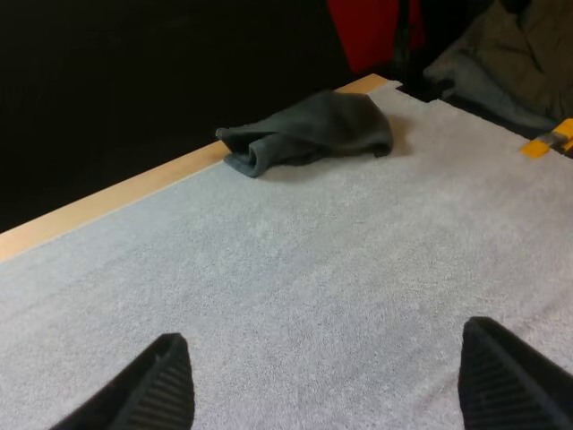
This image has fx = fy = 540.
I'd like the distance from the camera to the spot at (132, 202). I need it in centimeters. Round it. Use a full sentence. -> Measured from the camera, the spot at (132, 202) is 69cm away.
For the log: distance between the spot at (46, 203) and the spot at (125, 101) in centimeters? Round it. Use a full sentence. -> The spot at (46, 203) and the spot at (125, 101) are 18cm apart.
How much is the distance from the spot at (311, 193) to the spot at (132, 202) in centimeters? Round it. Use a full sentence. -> The spot at (132, 202) lies at a distance from the spot at (311, 193) of about 22cm.
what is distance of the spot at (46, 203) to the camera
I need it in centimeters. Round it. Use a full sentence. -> From where the picture was taken, the spot at (46, 203) is about 72cm away.
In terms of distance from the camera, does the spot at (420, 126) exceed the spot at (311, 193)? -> yes
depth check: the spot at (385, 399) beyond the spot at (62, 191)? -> no
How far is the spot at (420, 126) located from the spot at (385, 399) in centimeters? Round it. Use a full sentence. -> Measured point to point, the spot at (420, 126) and the spot at (385, 399) are 45cm apart.
